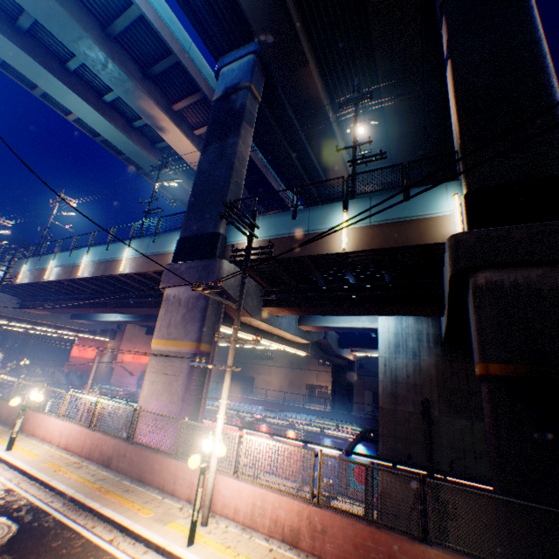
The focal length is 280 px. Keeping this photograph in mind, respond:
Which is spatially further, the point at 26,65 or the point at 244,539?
the point at 26,65

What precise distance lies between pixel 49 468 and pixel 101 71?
24.2 meters

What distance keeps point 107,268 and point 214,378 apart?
47887 mm

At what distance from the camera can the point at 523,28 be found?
10.9 m

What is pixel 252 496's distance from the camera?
795 cm

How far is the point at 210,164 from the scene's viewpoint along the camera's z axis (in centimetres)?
1723

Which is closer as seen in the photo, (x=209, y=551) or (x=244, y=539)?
(x=209, y=551)

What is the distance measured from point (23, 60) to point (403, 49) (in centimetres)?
2617

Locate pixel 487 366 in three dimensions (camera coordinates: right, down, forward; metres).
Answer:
(5.88, 2.45, 7.88)

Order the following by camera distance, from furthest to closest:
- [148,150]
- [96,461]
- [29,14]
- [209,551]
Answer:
[148,150] → [29,14] → [96,461] → [209,551]

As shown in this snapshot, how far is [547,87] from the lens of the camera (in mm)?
9711

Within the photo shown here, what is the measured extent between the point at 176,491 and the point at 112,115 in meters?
28.7

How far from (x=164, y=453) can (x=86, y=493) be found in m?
2.33

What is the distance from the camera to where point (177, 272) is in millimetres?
14969

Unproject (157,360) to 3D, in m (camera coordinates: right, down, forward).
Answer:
(-5.96, 3.95, 13.67)

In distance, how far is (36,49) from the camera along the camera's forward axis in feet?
65.3

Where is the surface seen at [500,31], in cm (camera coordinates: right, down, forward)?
(890, -1003, 1128)

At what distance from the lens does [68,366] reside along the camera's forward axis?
150 feet

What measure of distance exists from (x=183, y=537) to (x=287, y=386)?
1929 inches

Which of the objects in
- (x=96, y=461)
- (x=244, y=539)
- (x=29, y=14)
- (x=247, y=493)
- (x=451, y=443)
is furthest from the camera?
(x=29, y=14)

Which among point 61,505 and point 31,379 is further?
point 31,379

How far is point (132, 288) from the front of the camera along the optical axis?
22328mm

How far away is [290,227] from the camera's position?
1357 centimetres
